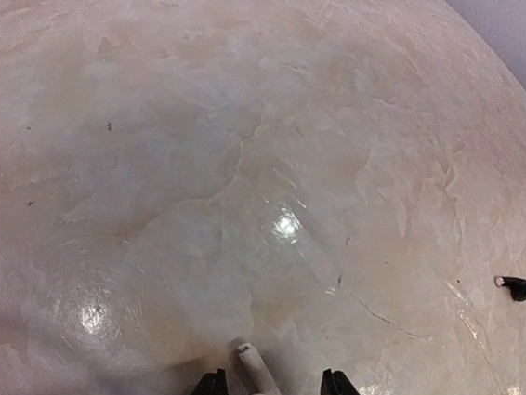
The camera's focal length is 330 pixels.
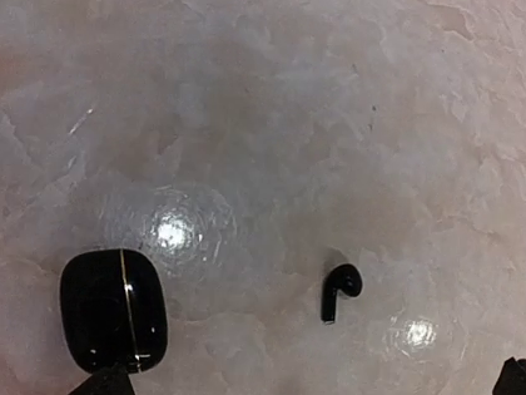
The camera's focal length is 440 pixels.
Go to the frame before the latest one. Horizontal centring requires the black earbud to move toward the left.
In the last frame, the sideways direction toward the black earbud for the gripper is right.
